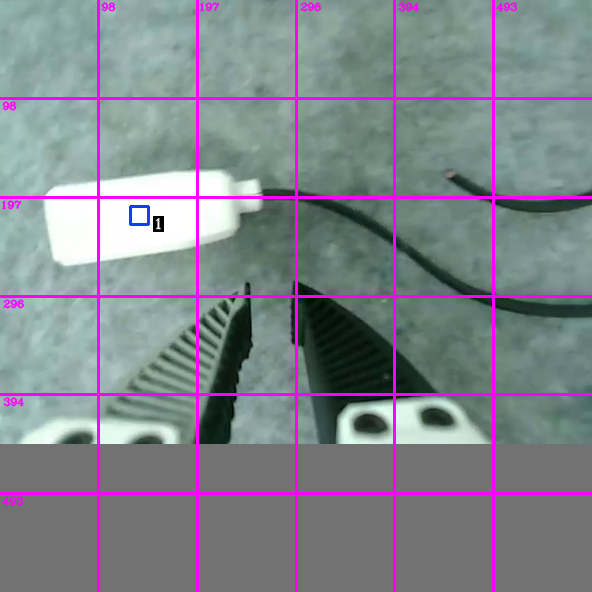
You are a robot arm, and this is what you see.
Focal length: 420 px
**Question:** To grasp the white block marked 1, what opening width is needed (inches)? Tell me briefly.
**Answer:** The width of the white block marked 1 is 0.8 inches.

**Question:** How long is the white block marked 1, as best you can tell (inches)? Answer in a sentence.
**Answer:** End to end, the white block marked 1 spans about 2.3 inches.

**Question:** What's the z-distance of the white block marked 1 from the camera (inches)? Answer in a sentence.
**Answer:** From the look of it, the white block marked 1 is 4.5 inches from the camera.

